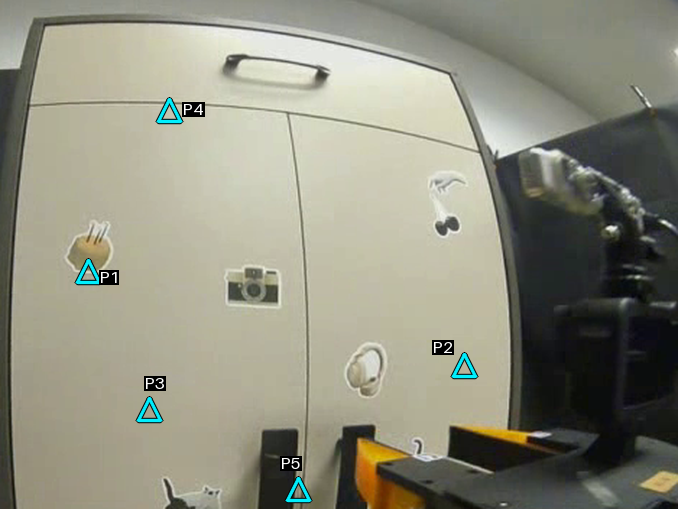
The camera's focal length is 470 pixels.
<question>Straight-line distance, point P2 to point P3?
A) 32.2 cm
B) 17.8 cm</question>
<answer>A</answer>
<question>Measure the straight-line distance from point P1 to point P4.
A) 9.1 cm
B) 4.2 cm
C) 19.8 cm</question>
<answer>C</answer>
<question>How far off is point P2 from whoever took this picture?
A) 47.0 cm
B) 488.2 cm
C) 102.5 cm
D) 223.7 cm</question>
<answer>A</answer>
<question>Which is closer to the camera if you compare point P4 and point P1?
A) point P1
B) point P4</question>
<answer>A</answer>
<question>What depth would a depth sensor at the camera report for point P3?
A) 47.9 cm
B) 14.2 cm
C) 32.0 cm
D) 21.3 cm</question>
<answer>C</answer>
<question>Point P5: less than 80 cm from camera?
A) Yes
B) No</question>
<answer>A</answer>
